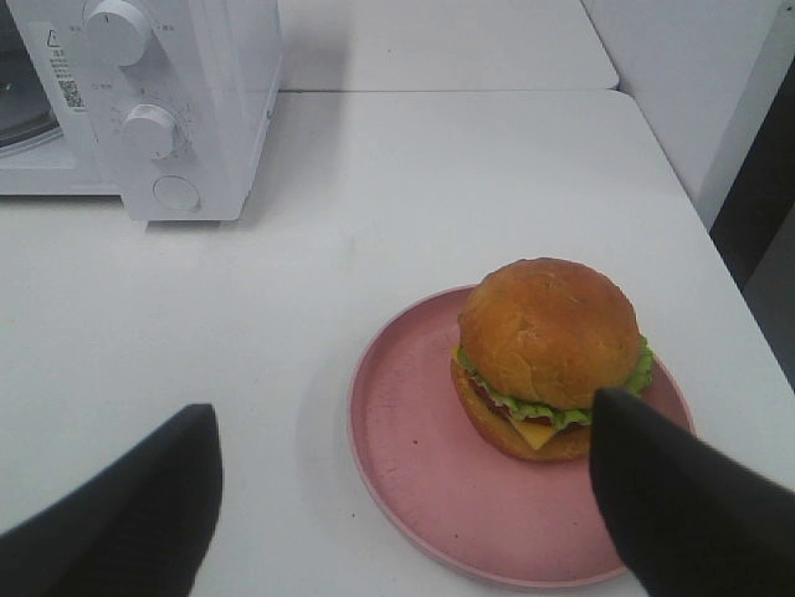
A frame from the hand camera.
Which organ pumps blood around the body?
The heart pumps blood around the body.
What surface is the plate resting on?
It is resting on a smooth white surface.
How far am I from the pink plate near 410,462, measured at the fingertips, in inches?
10.9 inches
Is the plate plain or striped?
Plain
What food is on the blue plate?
The plate is pink, not blue, and it has a burger on it.
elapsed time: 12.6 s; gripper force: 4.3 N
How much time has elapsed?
12.6 seconds have elapsed.
